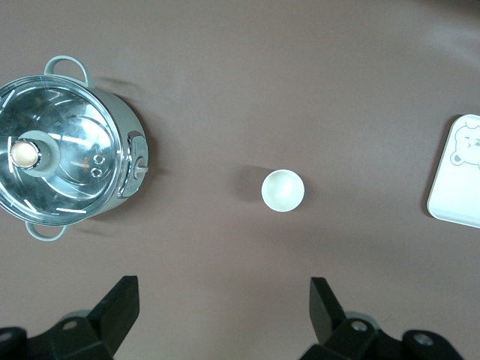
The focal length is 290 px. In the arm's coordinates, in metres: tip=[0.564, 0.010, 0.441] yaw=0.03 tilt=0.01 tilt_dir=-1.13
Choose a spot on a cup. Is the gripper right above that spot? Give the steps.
Cup: pixel (282, 187)
Where the gripper would land: (236, 192)
Offset right in the image ~ 0.086 m
Offset up in the image ~ 0.015 m
Image right, in the arm's axes = (cos(yaw), sin(yaw)) = (cos(0.03), sin(0.03)) = (1.000, 0.030)
Image up, in the arm's axes = (-sin(yaw), cos(yaw)) = (-0.030, 1.000)
Move = offset right * image right + offset up * image up = 0.086 * (1.000, 0.030) + 0.015 * (-0.030, 1.000) = (0.086, 0.018) m
Goal = tip + move = (0.564, 0.010) + (0.086, 0.018) = (0.650, 0.028) m
Length of the move = sqrt(0.086**2 + 0.018**2) = 0.088 m
Lined up (within 0.02 m)? 0.088 >= 0.02, so no
